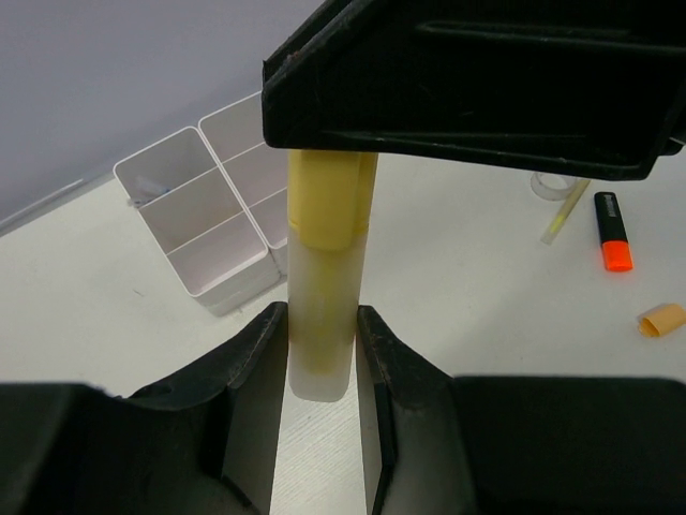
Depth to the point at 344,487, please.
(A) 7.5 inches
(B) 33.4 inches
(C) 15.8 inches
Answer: C
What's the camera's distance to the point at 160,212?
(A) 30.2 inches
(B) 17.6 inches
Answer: B
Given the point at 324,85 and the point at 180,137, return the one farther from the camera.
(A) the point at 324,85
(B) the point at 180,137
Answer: B
